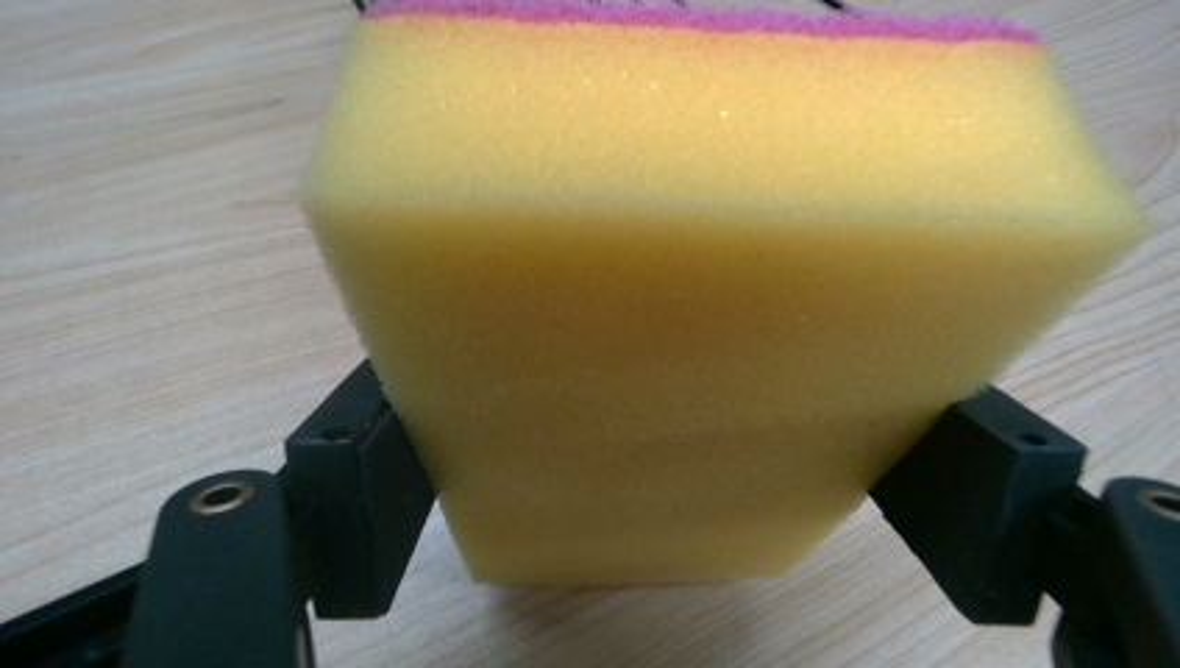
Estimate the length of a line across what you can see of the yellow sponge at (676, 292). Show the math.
True span ≈ 5.9 cm
Edge pixels: (340, 292), (1078, 292)
Span in the image = 1078 - 340 = 738 px
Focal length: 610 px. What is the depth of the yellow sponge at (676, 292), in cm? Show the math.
Depth = focal length * true span / span in the image = 610 * 5.9 / 738 = 4.9 cm
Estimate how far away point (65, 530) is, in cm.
14.6
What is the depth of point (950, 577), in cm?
7.4
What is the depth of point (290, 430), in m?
0.163
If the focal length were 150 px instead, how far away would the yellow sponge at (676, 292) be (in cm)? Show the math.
Depth = focal length * true span / span in the image = 150 * 5.9 / 738 = 1.2 cm
